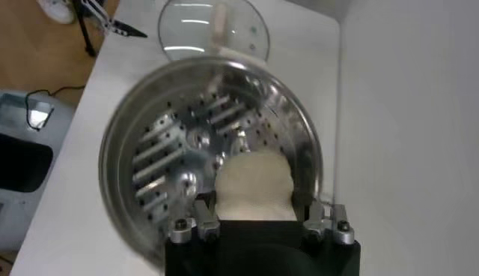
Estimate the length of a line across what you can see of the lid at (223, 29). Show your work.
Actual size ≈ 27.5 cm
Opposite edges: (158, 29), (266, 30)
Apparent size = √((266 − 158)² + (30 − 29)²) = 108 px
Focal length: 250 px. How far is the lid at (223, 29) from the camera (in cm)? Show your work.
Depth = focal length × actual size / apparent size = 250 × 27.5 / 108 = 63.7 cm
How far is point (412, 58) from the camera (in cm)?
45.8
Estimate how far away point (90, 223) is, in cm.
45.2
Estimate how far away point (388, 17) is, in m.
0.550
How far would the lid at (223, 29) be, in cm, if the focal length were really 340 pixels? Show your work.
Depth = focal length × actual size / apparent size = 340 × 27.5 / 108 = 86.6 cm
